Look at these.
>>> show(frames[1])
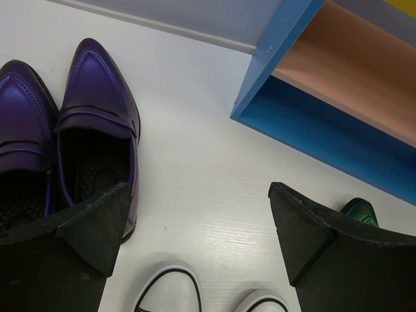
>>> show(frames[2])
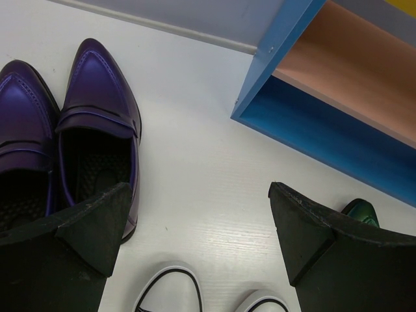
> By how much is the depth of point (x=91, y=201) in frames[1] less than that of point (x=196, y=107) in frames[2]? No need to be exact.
330 mm
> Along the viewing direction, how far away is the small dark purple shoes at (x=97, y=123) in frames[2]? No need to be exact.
290 mm
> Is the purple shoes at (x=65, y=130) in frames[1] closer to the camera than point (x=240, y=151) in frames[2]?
Yes
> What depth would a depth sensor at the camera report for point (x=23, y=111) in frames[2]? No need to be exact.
304 mm
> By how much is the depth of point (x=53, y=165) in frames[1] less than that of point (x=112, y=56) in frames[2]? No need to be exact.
118 mm
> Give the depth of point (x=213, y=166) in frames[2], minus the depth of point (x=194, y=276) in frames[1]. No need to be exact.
99 mm
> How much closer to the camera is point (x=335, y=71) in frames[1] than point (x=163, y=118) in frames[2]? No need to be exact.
62 mm
